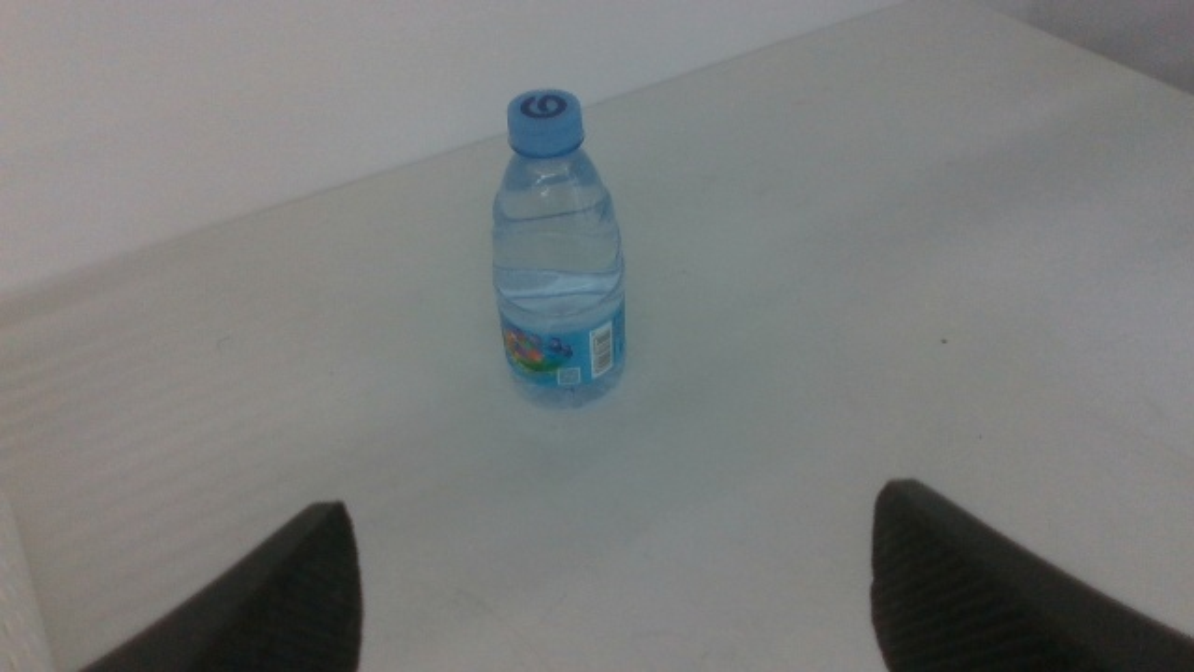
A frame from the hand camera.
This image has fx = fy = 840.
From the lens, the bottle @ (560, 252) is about 15 inches away.
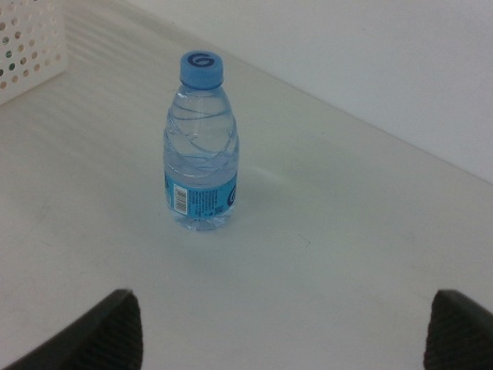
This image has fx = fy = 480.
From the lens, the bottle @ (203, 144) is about 15 inches away.
